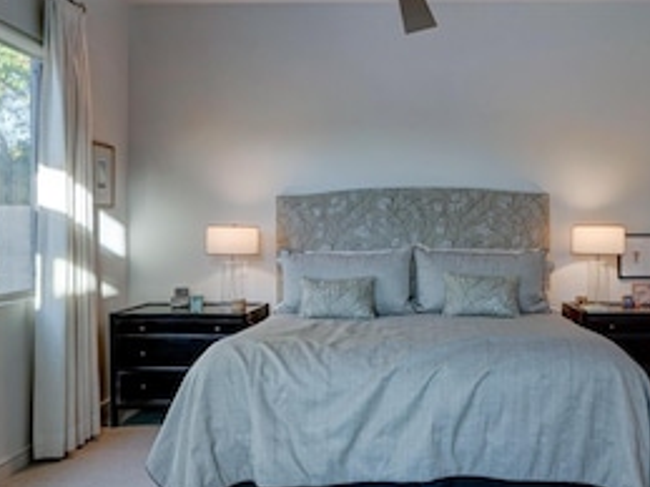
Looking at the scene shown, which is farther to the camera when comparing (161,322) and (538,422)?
(161,322)

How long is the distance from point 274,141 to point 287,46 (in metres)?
0.74

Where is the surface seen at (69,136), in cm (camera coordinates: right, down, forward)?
(-150, -65, 422)

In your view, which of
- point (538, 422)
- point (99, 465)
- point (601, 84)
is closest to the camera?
point (538, 422)

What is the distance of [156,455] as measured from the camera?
10.3ft

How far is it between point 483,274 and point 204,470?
7.44 ft

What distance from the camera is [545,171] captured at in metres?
4.92

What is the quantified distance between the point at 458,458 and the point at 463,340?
547 millimetres

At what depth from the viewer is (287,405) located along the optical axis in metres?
2.99

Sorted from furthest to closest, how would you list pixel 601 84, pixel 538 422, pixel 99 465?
pixel 601 84, pixel 99 465, pixel 538 422

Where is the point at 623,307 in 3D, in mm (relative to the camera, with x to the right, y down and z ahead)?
(2158, 459, 4496)

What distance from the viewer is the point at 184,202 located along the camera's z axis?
5.31m

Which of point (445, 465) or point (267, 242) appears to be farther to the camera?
point (267, 242)

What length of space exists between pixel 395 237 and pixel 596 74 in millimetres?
1997

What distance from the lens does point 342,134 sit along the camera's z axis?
514 cm

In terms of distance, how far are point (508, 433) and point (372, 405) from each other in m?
0.61

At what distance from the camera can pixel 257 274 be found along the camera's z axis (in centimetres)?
526

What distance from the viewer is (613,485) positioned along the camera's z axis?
2735 millimetres

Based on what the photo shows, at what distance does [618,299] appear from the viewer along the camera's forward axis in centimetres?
482

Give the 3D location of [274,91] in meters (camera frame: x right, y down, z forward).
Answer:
(-0.34, -1.18, 5.19)

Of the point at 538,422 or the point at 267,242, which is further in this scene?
the point at 267,242

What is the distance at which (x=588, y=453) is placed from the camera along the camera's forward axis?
280 cm

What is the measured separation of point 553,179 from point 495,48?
1102 millimetres
